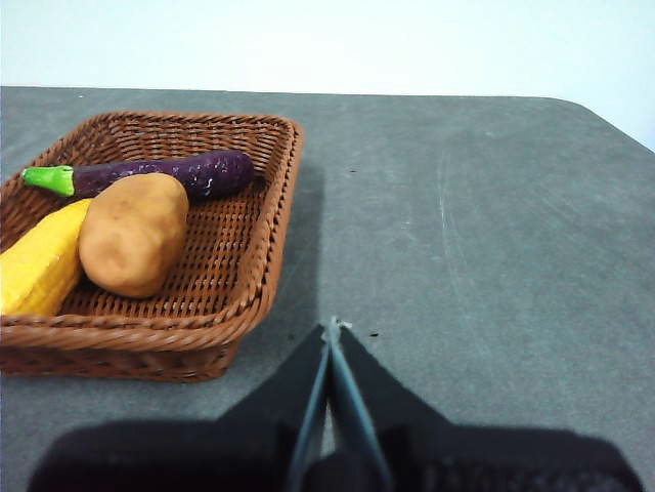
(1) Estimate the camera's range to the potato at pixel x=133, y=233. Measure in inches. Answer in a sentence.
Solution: Along the camera's viewing axis, the potato at pixel x=133, y=233 is 10.5 inches out.
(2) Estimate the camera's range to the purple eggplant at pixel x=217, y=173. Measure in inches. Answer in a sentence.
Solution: Along the camera's viewing axis, the purple eggplant at pixel x=217, y=173 is 14.8 inches out.
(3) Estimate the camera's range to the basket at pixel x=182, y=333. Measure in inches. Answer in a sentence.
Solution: Along the camera's viewing axis, the basket at pixel x=182, y=333 is 8.1 inches out.
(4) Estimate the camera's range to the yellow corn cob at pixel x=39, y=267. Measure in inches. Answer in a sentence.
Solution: Along the camera's viewing axis, the yellow corn cob at pixel x=39, y=267 is 10.0 inches out.
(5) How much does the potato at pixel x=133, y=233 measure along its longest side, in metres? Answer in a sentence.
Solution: The estimate for the length of the potato at pixel x=133, y=233 is 0.081 metres.
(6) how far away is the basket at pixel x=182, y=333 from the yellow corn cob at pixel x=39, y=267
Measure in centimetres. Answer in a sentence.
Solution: The segment joining the yellow corn cob at pixel x=39, y=267 and the basket at pixel x=182, y=333 has a length of 10.9 centimetres.
